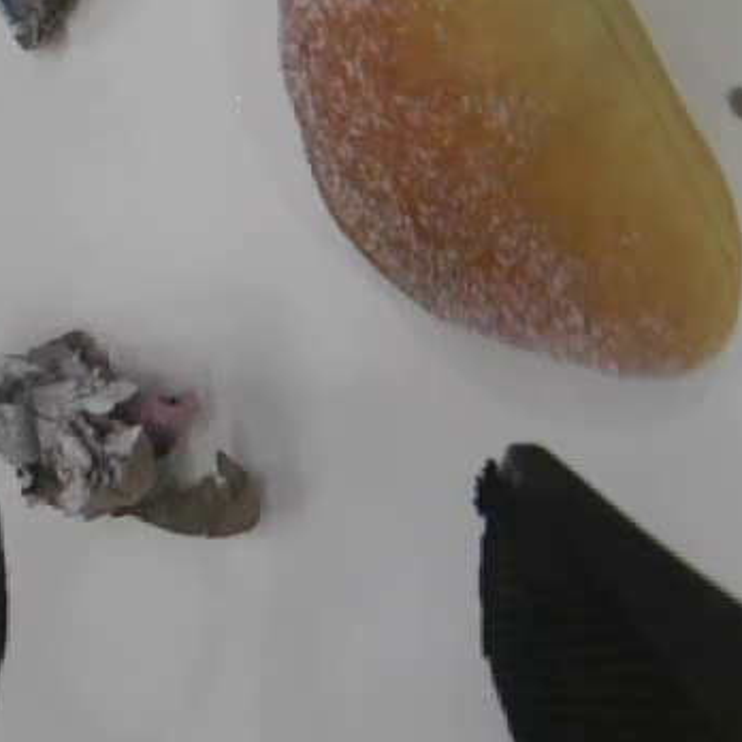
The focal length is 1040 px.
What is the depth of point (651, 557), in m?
0.092
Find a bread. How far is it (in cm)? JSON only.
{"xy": [510, 90], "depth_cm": 16.9}
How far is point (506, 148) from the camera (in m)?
0.169
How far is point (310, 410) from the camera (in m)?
0.238
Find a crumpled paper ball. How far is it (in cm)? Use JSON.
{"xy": [73, 423], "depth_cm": 22.9}
